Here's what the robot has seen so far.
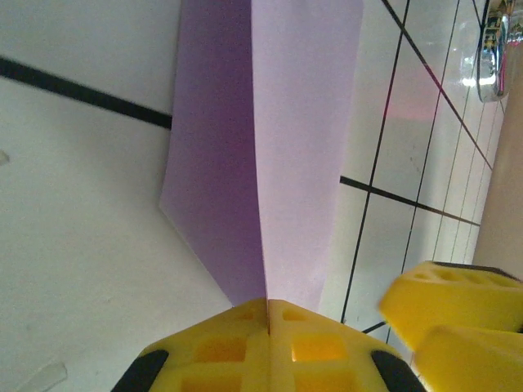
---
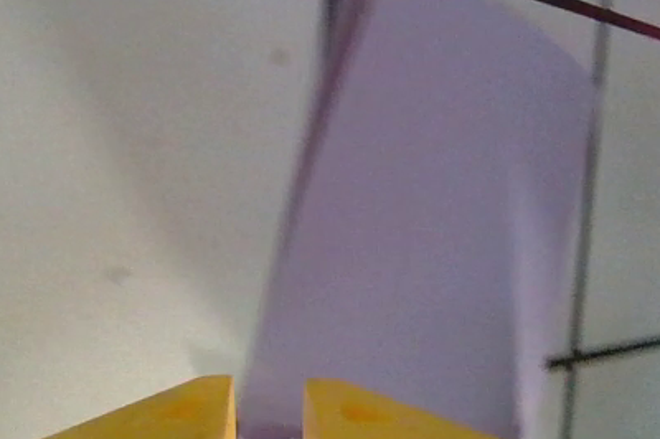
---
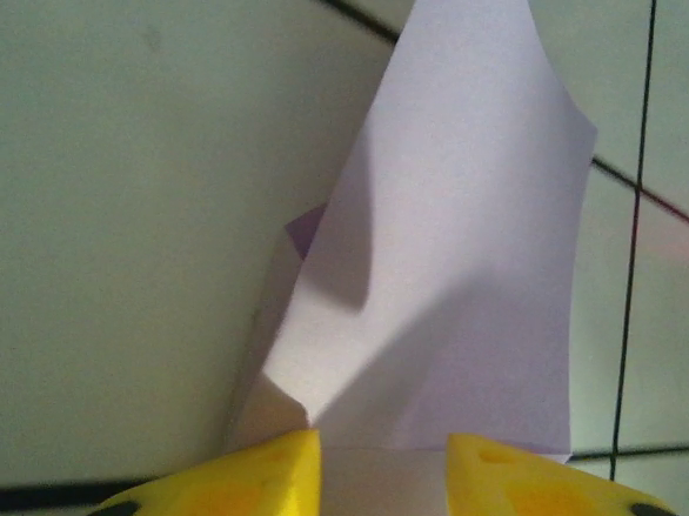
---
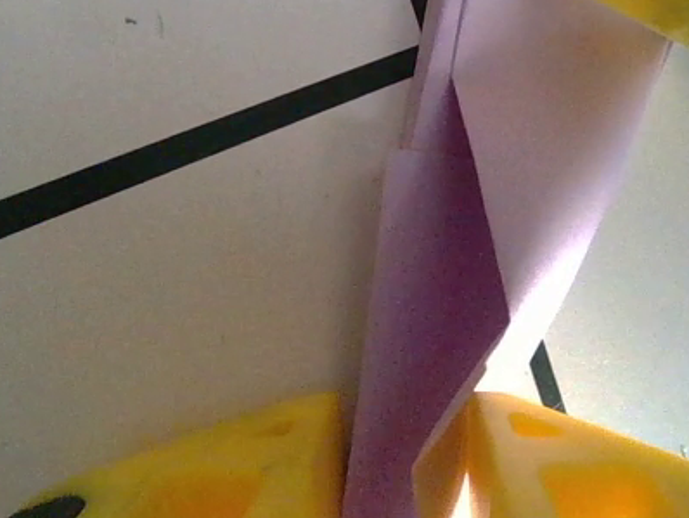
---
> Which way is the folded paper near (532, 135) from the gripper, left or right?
right
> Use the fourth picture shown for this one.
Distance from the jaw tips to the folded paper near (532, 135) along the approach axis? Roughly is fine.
3 cm
